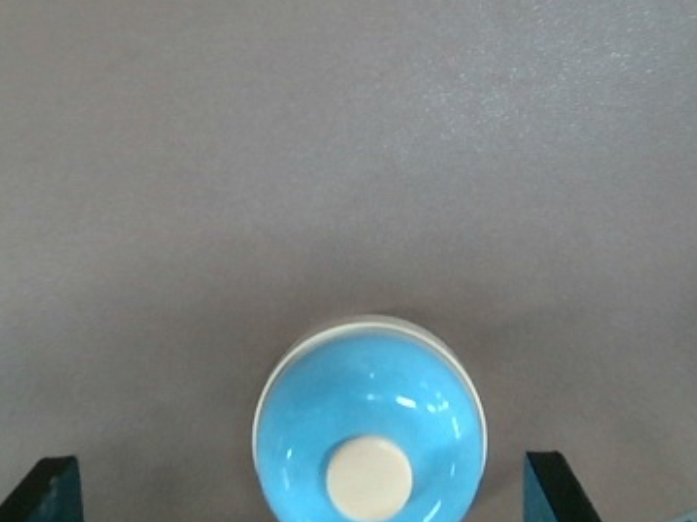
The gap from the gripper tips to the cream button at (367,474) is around 19 mm.
